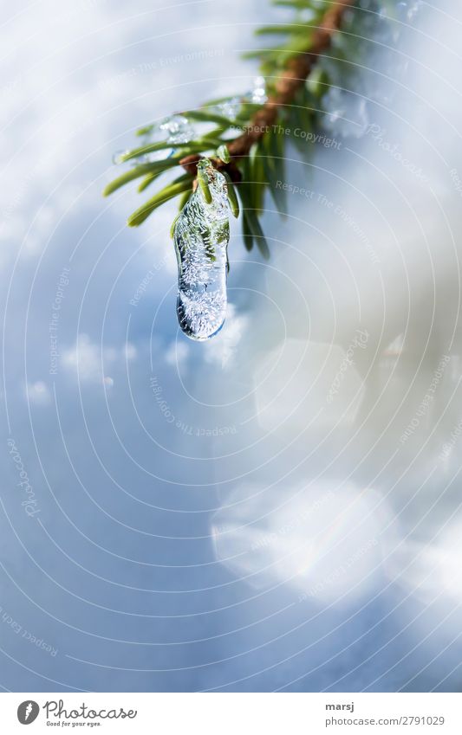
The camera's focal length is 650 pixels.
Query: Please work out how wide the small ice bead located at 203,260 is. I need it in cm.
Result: Around 0.8 cm
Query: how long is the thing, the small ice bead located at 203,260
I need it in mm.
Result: Around 28 mm
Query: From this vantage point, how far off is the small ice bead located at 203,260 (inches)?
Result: Around 4.0 in
